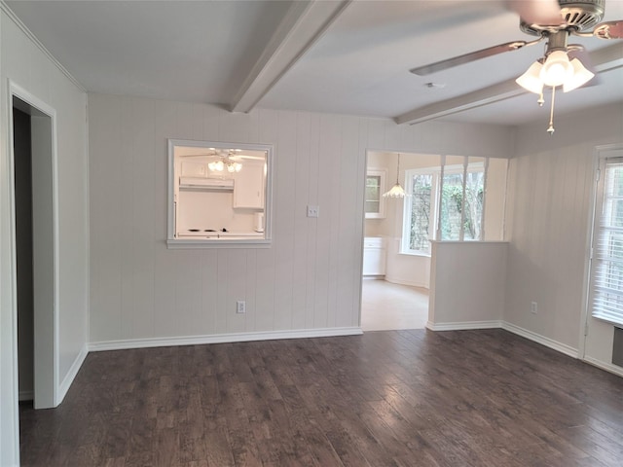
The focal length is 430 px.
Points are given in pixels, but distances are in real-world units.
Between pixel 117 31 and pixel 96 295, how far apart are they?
246 cm

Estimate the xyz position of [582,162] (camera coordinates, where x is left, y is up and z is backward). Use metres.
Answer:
(-2.59, 0.67, -4.07)

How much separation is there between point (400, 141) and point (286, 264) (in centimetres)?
181

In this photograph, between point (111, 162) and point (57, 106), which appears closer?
point (57, 106)

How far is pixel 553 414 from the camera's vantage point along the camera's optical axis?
2.95 m

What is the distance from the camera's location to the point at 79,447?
7.99 feet

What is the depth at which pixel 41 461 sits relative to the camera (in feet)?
7.52

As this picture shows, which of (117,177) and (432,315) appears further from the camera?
(432,315)

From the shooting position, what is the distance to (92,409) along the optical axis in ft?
9.41

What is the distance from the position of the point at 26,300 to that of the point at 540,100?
10.8 ft

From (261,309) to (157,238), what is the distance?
124 centimetres

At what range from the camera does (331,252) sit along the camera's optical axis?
454 cm

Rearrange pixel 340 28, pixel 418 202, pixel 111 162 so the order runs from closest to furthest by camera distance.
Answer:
pixel 340 28, pixel 111 162, pixel 418 202

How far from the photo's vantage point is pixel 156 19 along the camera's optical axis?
2164 mm

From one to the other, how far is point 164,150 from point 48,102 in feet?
4.36

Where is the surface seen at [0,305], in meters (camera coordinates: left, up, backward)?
(1.44, -0.33, -1.98)

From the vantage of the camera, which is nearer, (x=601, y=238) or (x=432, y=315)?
(x=601, y=238)

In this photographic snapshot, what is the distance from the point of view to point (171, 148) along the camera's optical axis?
13.1 ft

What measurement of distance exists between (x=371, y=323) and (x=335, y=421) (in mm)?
2421

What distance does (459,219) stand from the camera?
5.02 meters

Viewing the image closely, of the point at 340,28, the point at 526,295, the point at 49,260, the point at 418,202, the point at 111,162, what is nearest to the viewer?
the point at 340,28

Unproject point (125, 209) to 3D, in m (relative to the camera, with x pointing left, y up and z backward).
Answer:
(1.71, 0.22, -3.92)

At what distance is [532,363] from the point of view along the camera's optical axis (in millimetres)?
3922
